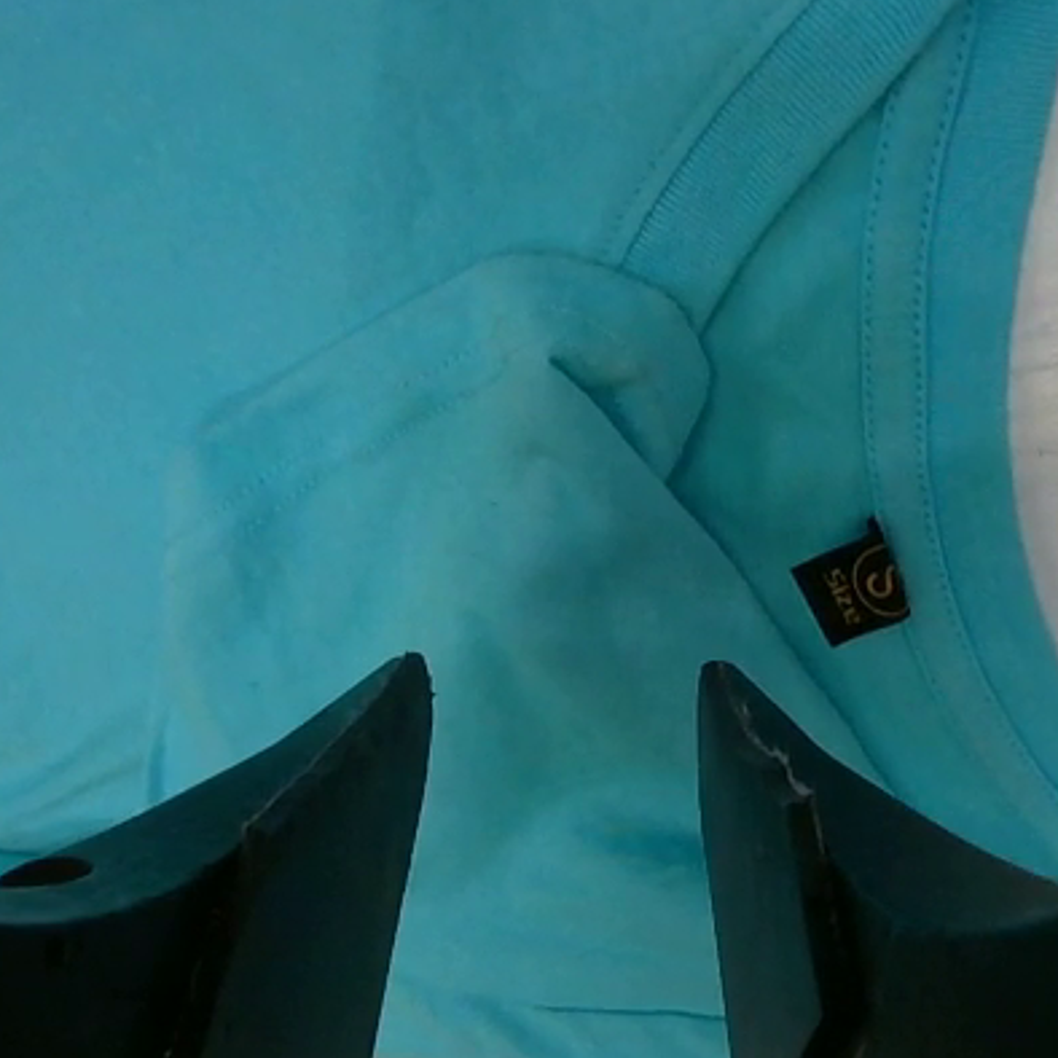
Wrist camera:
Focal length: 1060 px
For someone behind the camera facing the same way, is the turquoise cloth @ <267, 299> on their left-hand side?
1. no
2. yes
2
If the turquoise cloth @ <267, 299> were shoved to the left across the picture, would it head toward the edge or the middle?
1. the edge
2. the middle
1
